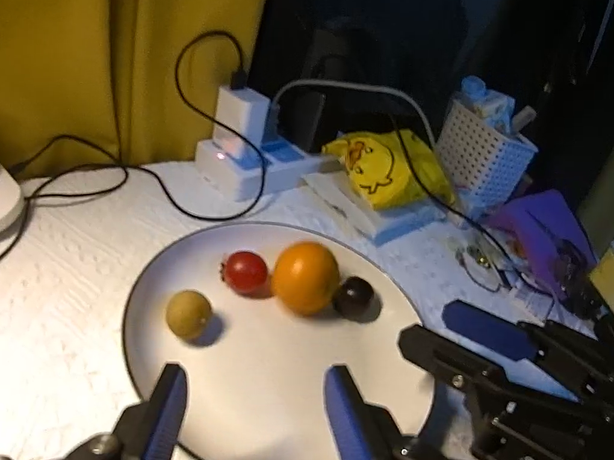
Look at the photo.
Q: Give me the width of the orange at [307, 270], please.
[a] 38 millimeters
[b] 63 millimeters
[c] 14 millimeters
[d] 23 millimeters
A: [a] 38 millimeters
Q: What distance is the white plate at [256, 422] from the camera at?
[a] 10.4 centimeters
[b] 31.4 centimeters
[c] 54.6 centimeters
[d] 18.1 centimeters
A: [d] 18.1 centimeters
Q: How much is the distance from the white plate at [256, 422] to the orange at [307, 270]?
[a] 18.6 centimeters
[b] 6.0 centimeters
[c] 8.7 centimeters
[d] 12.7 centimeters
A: [c] 8.7 centimeters
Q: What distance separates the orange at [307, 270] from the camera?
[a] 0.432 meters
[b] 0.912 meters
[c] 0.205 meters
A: [c] 0.205 meters
